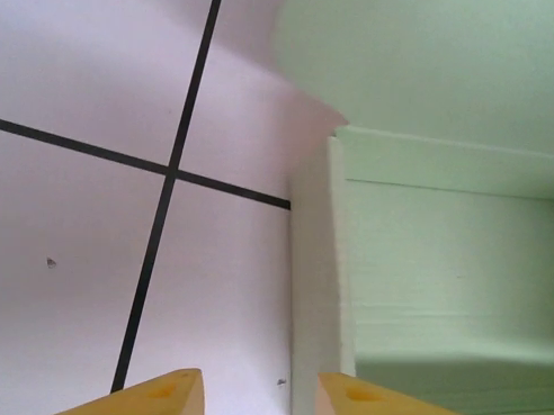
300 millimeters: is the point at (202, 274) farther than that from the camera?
No
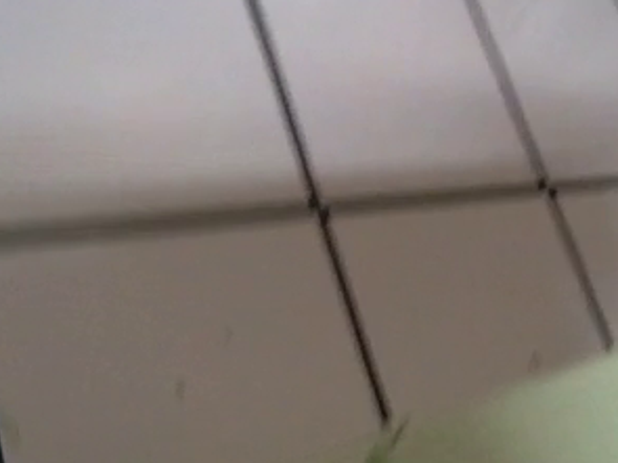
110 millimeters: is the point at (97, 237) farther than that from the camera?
Yes
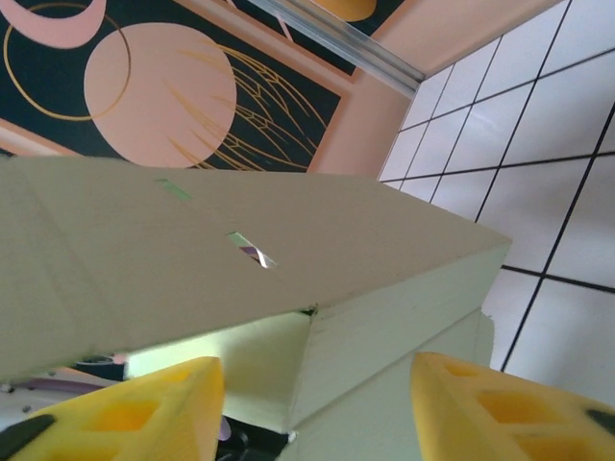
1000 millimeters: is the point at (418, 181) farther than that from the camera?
No
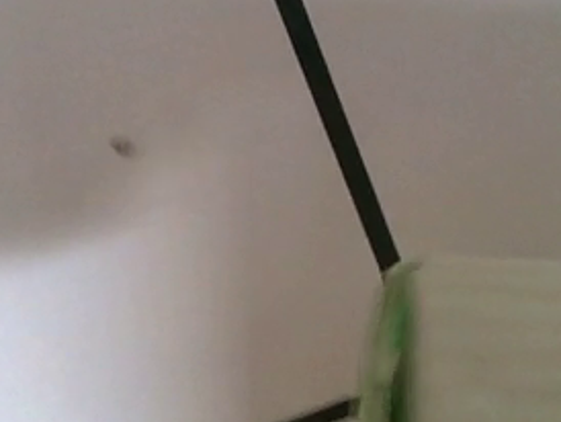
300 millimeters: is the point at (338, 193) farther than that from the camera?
No
